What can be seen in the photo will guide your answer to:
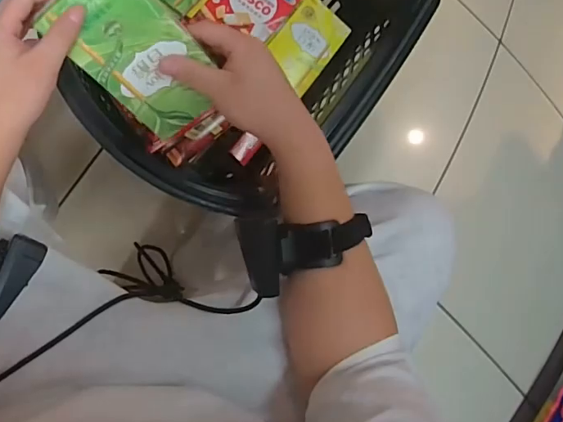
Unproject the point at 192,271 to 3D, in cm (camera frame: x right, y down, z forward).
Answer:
(-14.5, 9.9, 81.4)

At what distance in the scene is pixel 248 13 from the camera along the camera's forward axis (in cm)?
69.3

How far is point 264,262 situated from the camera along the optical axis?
0.425m

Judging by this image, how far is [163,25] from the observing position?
369mm

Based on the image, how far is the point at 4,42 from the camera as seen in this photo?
309 millimetres

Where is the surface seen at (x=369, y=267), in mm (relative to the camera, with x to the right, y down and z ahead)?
(78, 46, 428)

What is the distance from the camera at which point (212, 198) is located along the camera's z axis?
534 millimetres

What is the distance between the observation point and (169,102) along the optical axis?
426 mm

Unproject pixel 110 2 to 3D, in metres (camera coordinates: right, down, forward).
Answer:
(-0.120, -0.160, 0.345)

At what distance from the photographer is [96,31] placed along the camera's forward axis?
0.356 m

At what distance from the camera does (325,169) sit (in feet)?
1.380

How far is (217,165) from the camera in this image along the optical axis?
87.7 cm
